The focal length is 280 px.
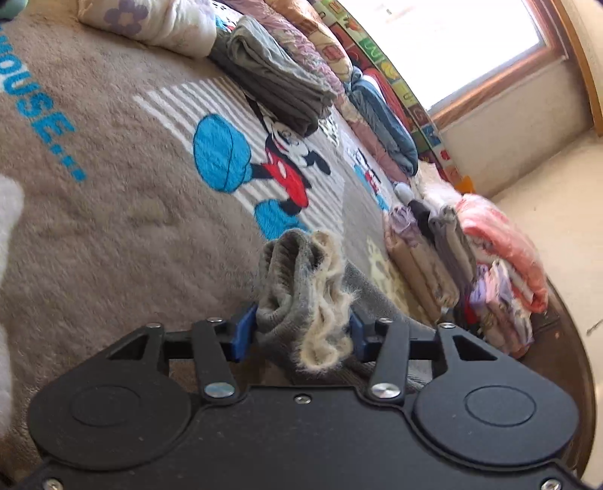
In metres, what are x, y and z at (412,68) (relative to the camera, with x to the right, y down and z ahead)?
(0.706, -1.118, 1.451)

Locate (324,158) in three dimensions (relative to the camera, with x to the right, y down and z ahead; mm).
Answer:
(42, -162, 521)

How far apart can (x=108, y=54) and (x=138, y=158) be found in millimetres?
135

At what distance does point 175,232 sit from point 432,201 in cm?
141.9

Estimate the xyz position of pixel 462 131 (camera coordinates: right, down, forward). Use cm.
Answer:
(107.4, -74.8, 156.2)

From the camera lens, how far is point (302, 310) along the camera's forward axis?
119 millimetres

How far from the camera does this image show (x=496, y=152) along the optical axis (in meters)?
1.585

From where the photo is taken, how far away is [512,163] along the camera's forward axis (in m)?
1.604

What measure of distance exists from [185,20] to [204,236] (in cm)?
27.9

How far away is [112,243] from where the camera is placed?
130mm

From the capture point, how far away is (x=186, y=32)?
0.254 m

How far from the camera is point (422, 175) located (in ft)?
4.946

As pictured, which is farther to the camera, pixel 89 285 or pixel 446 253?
pixel 446 253

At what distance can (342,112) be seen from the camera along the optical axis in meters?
1.138

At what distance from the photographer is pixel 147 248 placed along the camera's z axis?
0.148 meters

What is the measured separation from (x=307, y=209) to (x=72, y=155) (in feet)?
0.887

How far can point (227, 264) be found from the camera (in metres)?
0.197

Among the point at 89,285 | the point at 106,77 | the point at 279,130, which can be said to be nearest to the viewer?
the point at 89,285

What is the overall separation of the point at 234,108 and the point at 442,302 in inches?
23.11

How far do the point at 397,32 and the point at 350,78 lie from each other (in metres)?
0.638

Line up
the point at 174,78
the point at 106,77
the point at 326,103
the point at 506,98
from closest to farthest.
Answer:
the point at 106,77 < the point at 174,78 < the point at 326,103 < the point at 506,98

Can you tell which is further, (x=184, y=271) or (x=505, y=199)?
(x=505, y=199)

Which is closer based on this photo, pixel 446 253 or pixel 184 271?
pixel 184 271
